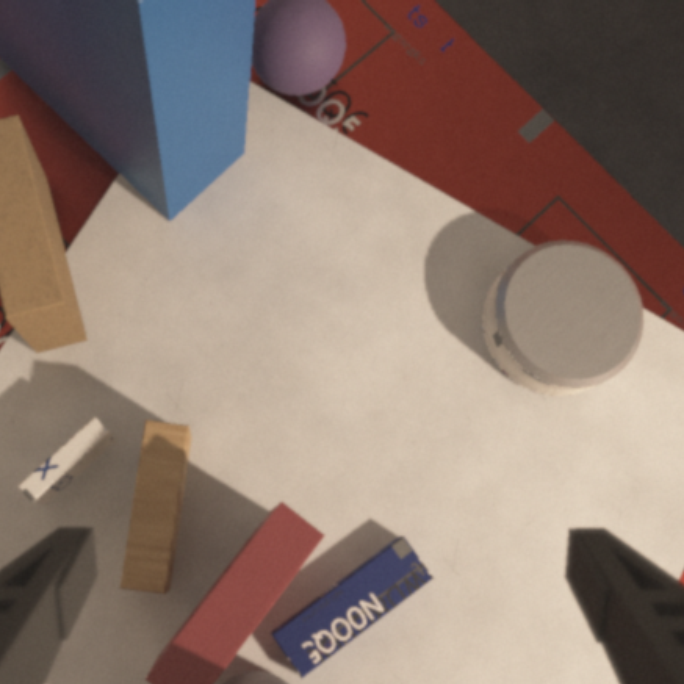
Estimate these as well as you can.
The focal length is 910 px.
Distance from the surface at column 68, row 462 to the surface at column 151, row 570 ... 7.2cm
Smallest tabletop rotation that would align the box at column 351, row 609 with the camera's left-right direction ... 36°
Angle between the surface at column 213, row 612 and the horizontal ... 0°
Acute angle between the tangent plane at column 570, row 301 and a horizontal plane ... 0°
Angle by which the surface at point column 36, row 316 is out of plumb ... 2°
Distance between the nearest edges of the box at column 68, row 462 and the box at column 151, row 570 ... 1.9cm
